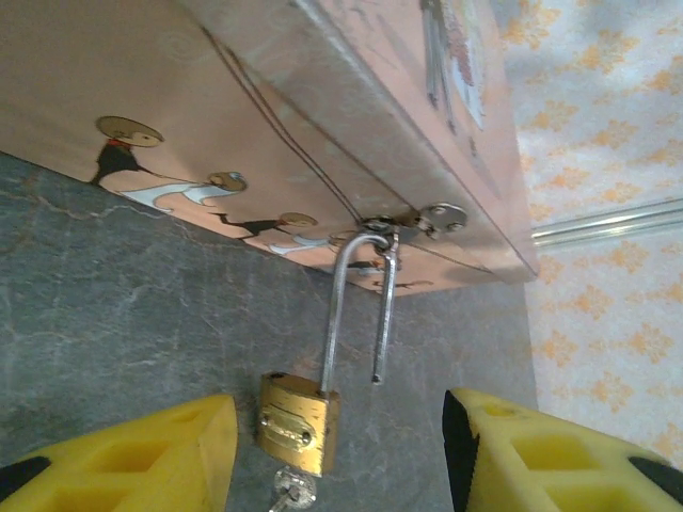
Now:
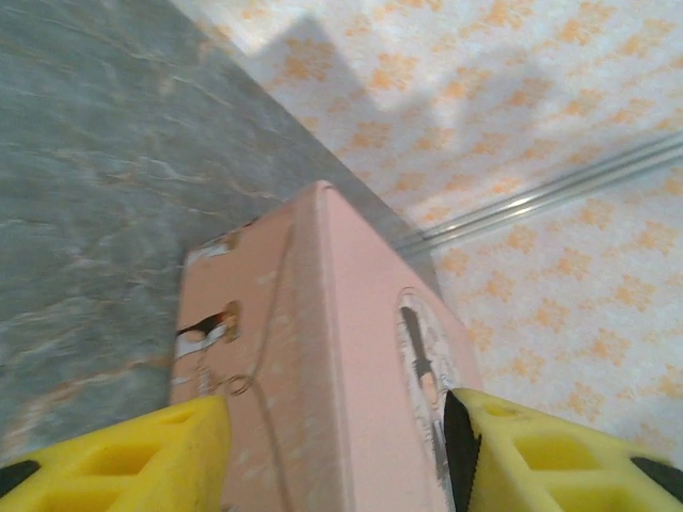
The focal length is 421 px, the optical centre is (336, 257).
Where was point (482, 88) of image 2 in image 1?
[623, 59]
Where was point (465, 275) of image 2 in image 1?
[555, 285]
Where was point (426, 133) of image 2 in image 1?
[547, 107]
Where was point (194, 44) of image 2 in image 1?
out of view
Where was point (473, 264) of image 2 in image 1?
[566, 274]
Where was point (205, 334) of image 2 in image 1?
moved
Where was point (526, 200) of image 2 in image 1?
[642, 214]
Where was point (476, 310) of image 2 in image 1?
[560, 323]
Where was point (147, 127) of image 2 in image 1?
out of view
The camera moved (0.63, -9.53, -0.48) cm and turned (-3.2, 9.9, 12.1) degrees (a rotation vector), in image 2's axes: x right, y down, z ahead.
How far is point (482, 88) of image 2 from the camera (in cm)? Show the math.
Match in image 1: (623, 59)
Lens distortion: small
With the camera's turn undone = (623, 59) rotated by (3.2, -9.9, -12.1) degrees = (488, 3)
Disparity in y = 3 − 88 = -85 px
Pixels from centre = 3 − 257 = -254 px
Depth = (focal length × move down − pixels from centre × move ahead) / disparity = (421 × (-9.53) − (-254) × (-0.48)) / (-85) = (-4012.13 − 121.92) / (-85) = -4134.05 / (-85) = 48.6 cm
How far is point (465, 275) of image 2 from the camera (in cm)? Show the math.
Match in image 1: (555, 285)
Lens distortion: small
With the camera's turn undone = (555, 285) rotated by (3.2, -9.9, -12.1) degrees = (469, 224)
Disparity in y = 224 − 275 = -51 px
Pixels from centre = 224 − 257 = -33 px
Depth = (focal length × move down − pixels from centre × move ahead) / disparity = (421 × (-9.53) − (-33) × (-0.48)) / (-51) = (-4012.13 − 15.84) / (-51) = -4027.97 / (-51) = 79.0 cm
